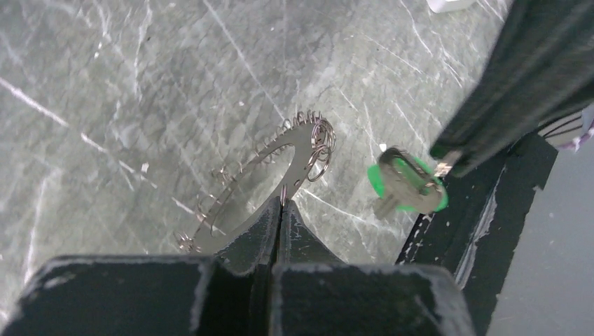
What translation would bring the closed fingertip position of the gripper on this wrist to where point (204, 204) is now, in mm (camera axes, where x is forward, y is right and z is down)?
(131, -79, 15)

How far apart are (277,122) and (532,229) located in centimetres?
32.5

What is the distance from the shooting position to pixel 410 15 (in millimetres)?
390

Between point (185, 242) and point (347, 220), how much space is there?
156 millimetres

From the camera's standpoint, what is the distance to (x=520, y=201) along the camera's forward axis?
0.358 meters

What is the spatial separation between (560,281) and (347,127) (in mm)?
306

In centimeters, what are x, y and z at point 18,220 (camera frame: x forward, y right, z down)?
(24.5, -22.7, 4.1)

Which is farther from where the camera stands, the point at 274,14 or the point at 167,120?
the point at 274,14

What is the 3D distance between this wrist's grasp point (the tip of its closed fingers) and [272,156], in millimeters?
160

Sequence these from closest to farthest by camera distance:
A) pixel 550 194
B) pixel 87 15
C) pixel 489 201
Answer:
pixel 87 15 < pixel 489 201 < pixel 550 194

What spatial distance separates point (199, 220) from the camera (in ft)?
0.907

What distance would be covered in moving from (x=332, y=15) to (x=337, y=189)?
0.692ft

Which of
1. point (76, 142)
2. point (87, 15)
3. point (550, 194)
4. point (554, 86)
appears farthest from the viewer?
point (550, 194)

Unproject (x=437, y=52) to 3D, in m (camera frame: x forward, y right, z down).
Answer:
(0.386, 0.182, -0.151)

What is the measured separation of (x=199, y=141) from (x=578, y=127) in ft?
1.612

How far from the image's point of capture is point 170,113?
0.292m

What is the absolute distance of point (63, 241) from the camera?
0.248 meters

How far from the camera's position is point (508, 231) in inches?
13.55

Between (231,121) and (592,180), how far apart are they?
466 mm

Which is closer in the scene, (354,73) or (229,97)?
(229,97)

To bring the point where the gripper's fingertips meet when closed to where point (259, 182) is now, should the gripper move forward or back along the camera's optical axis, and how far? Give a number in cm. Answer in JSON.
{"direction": "forward", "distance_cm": 14.7}

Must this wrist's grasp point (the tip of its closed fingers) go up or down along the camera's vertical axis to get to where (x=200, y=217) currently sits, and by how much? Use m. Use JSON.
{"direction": "down", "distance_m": 0.026}

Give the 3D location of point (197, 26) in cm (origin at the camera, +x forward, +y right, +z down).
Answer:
(31.9, -10.5, -15.2)

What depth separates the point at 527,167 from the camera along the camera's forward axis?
14.63 inches

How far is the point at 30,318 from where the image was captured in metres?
0.030

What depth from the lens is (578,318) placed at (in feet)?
1.121
